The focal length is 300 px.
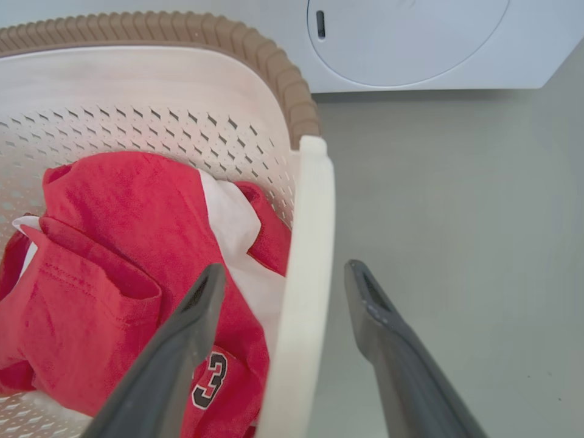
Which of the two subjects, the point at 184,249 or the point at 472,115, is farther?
the point at 472,115

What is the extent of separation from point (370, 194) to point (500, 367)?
0.509 ft

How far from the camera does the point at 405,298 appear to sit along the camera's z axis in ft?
0.761

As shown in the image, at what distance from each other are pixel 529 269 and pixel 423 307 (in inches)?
3.19

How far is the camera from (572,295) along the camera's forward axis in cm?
21.1

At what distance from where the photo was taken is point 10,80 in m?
0.172

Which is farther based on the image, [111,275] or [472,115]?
[472,115]

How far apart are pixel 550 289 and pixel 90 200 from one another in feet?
1.072

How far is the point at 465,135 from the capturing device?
0.268 m

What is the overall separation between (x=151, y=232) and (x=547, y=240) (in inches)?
11.20

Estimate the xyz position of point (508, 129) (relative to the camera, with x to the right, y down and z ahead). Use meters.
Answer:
(0.183, -0.076, 0.264)

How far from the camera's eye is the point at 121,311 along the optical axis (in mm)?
159

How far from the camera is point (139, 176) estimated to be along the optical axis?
0.194 m

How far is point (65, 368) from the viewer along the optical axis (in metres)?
0.166

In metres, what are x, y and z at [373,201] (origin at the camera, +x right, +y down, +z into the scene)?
(0.064, -0.014, 0.244)

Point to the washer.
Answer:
(425,42)

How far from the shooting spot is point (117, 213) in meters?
0.192

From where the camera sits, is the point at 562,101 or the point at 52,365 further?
the point at 562,101
